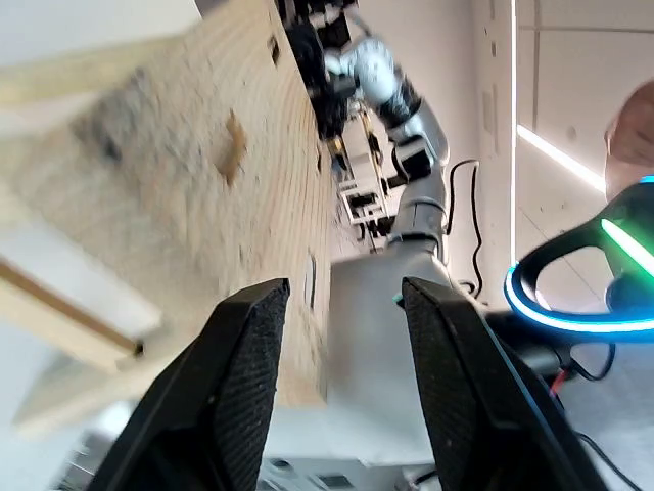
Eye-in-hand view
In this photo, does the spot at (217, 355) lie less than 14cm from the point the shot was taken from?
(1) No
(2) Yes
2
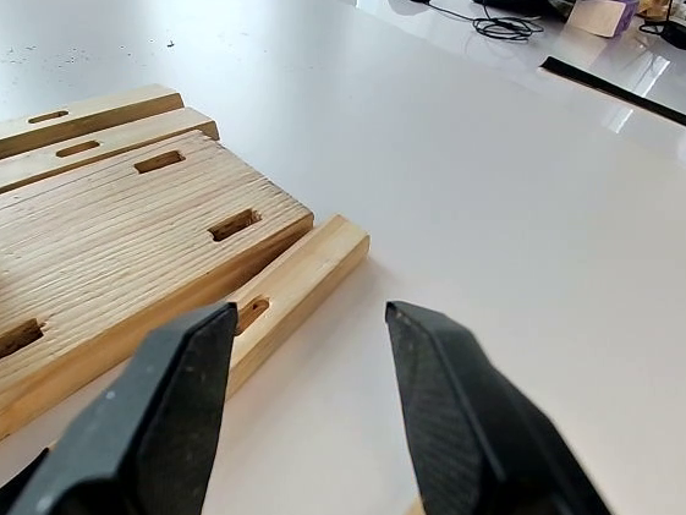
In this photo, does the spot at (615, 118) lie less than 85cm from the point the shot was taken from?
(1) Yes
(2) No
1
